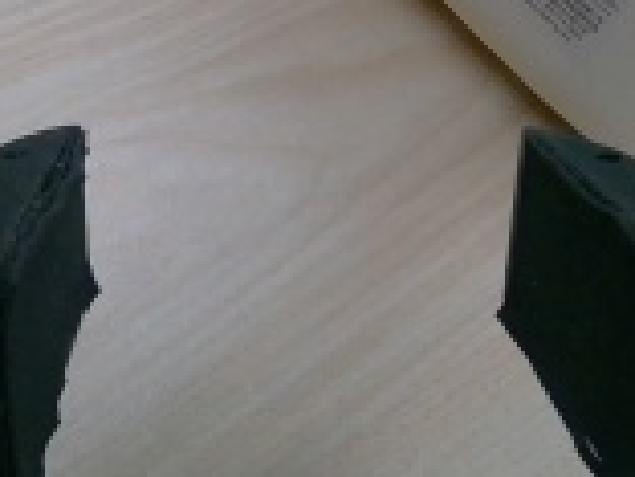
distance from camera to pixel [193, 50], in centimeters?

18.7 centimeters

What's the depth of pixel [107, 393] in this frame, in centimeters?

14.9 centimeters

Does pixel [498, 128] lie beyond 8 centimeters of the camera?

yes

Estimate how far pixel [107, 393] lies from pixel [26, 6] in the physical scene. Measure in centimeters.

8.9 centimeters

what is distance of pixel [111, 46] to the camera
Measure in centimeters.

18.4 centimeters

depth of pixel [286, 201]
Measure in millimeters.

173 millimeters

